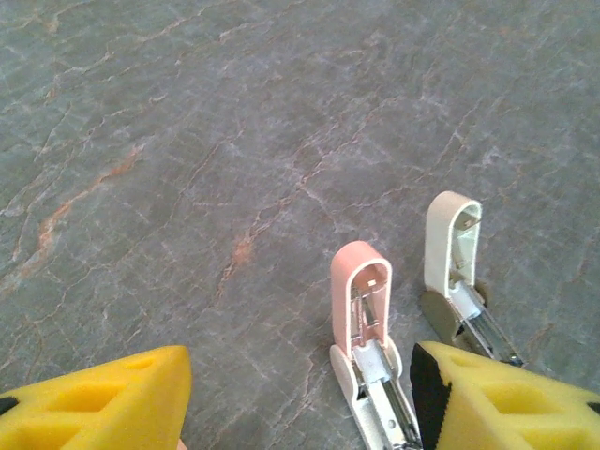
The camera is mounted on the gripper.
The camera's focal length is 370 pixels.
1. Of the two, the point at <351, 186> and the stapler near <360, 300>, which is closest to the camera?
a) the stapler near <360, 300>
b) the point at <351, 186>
a
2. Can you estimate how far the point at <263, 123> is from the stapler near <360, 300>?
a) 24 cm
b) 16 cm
b
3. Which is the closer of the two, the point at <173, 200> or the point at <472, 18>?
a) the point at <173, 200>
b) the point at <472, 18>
a
